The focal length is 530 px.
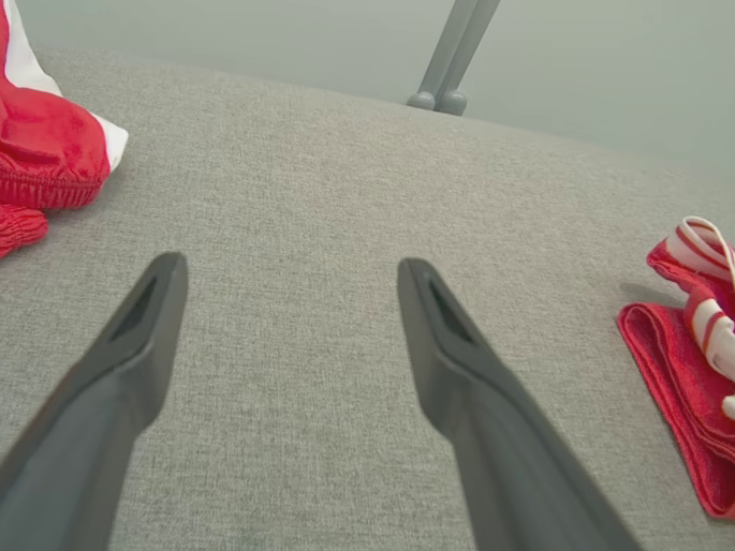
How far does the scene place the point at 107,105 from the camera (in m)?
0.31

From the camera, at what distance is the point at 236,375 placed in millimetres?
215

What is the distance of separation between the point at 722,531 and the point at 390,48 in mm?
627

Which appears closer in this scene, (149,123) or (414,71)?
(149,123)

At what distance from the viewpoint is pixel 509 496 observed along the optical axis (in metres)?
0.07

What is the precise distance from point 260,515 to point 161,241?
5.25 inches

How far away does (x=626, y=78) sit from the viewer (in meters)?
0.83

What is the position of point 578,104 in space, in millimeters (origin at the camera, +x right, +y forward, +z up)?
(318, 848, 262)

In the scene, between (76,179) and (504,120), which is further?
(504,120)

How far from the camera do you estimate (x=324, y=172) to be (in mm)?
326

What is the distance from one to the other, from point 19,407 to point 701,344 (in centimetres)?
30.8

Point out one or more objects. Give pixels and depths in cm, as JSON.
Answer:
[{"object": "folded garment", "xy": [674, 369], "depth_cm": 28.3}]

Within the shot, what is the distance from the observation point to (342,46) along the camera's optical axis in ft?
2.25

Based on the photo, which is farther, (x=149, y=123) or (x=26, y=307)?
(x=149, y=123)

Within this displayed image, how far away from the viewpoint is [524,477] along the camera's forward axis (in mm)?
72

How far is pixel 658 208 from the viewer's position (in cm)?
43.7

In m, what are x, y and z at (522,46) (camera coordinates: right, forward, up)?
(0.213, 0.759, 0.321)

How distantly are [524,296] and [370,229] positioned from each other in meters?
0.09
